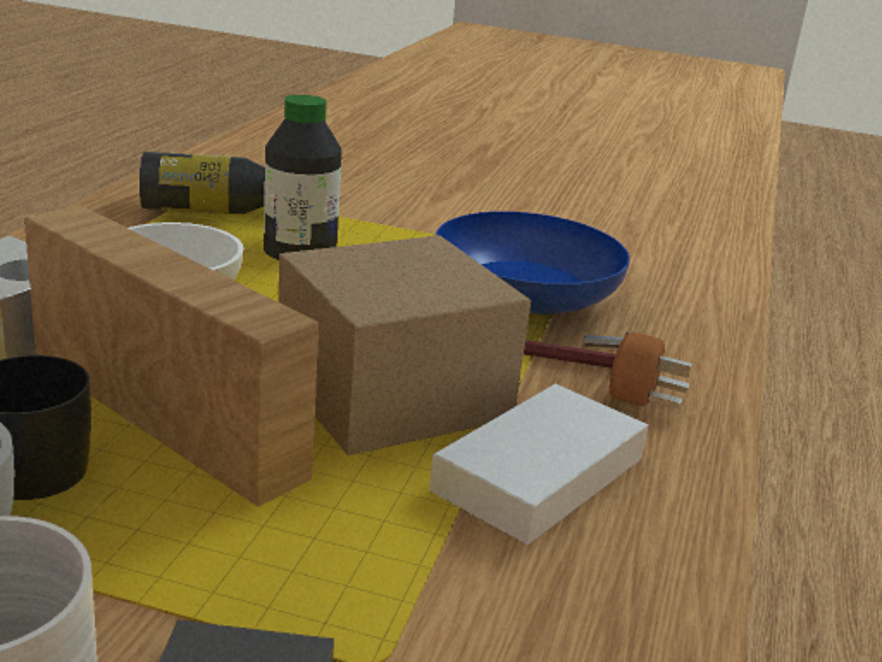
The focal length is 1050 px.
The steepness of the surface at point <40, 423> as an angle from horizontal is 89 deg.
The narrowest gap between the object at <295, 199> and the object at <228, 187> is 0.03 metres.
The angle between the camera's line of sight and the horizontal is 26 deg.
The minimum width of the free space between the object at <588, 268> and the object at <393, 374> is 0.04 metres.
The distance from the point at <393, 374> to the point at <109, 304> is 0.15 metres.
